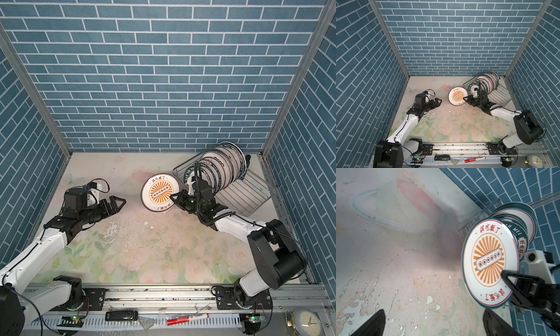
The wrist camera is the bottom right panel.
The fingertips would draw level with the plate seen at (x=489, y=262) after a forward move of 13 centimetres.
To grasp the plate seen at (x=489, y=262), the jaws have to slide right.
